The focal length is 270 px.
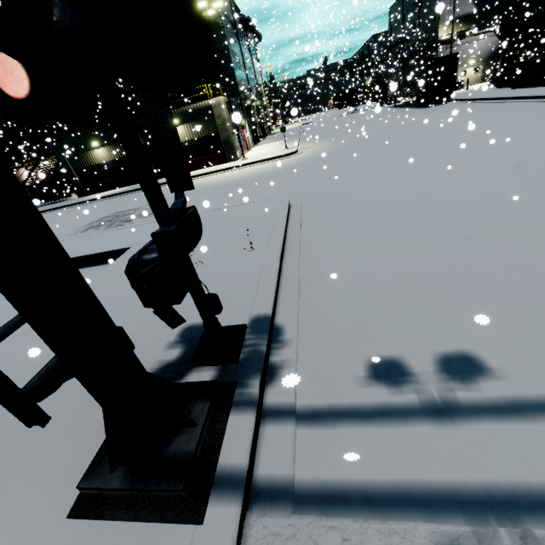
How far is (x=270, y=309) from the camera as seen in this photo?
176 inches

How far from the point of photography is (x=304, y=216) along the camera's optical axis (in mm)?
8742

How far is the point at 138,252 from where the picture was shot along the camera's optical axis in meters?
3.05

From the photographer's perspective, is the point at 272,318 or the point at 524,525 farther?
the point at 272,318

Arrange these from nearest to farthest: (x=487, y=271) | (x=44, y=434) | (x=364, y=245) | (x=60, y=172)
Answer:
(x=44, y=434) → (x=487, y=271) → (x=364, y=245) → (x=60, y=172)

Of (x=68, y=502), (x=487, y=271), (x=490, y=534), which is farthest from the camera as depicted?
(x=487, y=271)

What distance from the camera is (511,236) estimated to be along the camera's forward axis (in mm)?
5223

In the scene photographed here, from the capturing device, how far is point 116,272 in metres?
7.52

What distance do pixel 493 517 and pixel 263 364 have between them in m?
2.43

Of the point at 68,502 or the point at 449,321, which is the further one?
the point at 449,321

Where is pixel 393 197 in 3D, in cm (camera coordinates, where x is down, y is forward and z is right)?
(-229, 837, 373)

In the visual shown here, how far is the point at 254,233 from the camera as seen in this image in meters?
7.69

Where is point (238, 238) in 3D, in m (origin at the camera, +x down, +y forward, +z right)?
(-0.97, 7.70, -0.97)

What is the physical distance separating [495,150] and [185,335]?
41.5ft

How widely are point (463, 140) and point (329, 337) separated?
13.6 m

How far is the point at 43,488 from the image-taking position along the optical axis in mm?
2799

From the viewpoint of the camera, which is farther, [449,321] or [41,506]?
[449,321]

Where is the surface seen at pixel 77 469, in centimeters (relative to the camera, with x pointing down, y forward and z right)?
(208, 288, -206)

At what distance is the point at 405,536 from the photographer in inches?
80.4

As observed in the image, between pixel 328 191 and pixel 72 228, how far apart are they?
14.7 meters

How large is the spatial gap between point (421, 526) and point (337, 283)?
3.57 metres

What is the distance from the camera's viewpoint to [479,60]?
33875 mm

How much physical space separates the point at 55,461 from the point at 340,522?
3077mm
